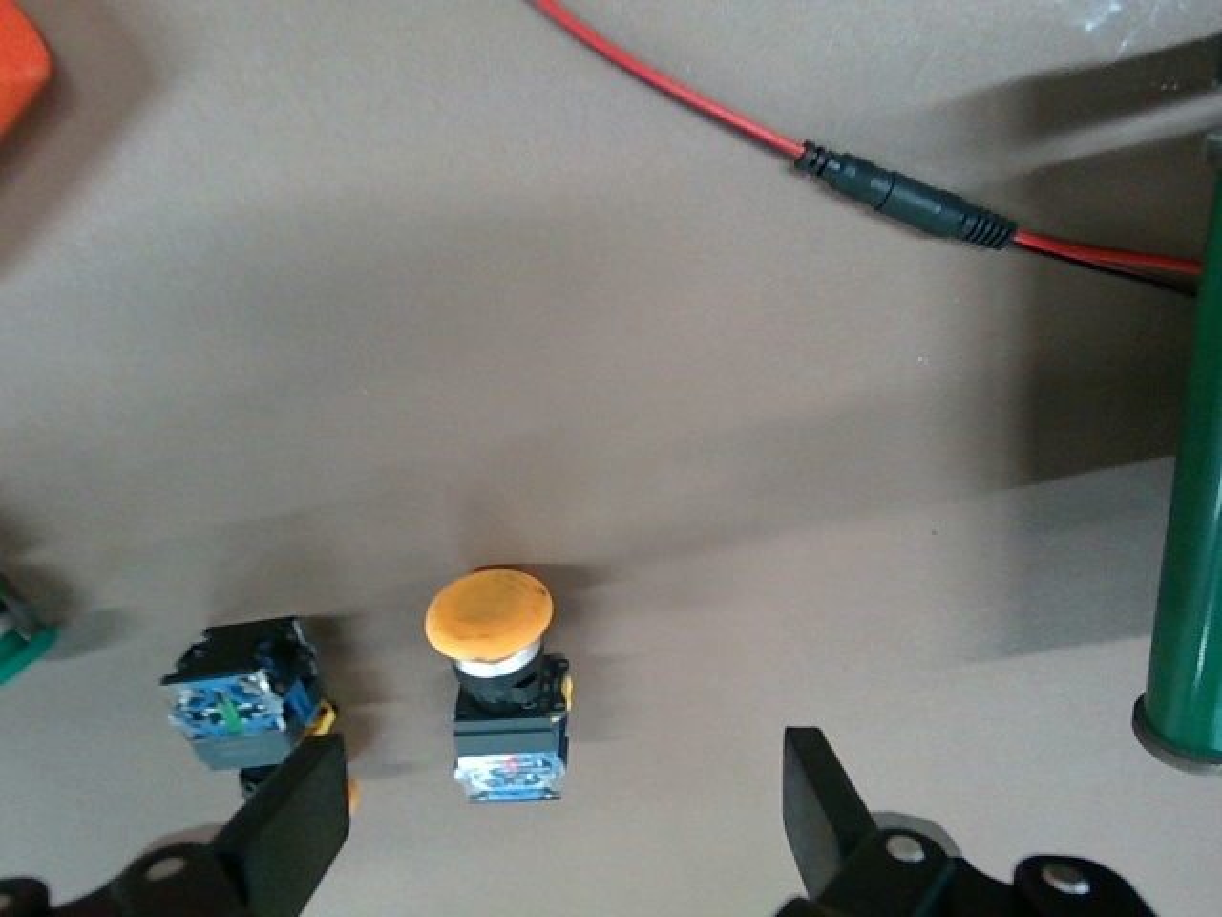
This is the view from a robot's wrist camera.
the yellow cap - width:
3.9 centimetres.
